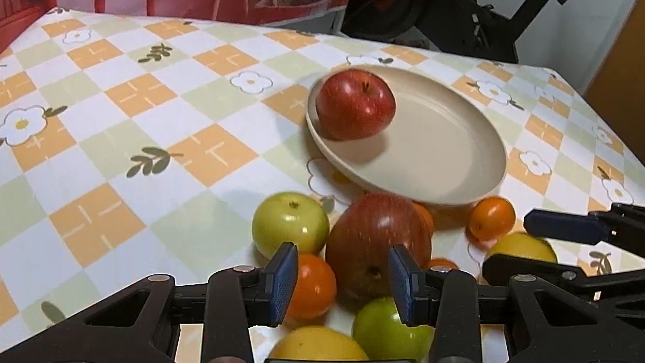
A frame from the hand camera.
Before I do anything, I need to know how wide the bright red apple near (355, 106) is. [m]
I'd put it at 0.070 m.

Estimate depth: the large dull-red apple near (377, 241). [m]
Estimated at 0.207 m.

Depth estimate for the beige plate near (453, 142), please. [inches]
About 15.3 in.

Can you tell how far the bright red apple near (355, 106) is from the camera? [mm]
Somewhere near 311 mm.

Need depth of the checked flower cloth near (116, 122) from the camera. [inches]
It's about 12.0 in away.

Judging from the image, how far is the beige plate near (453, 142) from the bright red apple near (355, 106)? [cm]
13.1 cm or so.

